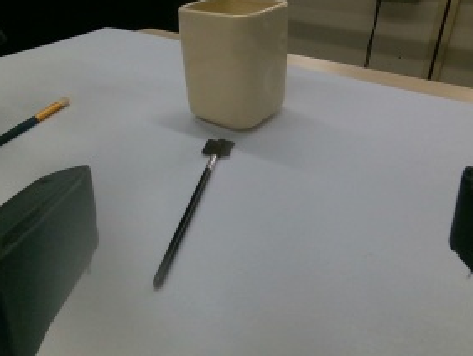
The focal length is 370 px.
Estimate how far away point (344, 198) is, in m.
0.270
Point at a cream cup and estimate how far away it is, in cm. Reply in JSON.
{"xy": [235, 62], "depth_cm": 31.2}
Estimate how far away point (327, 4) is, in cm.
148.9
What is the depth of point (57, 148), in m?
0.341
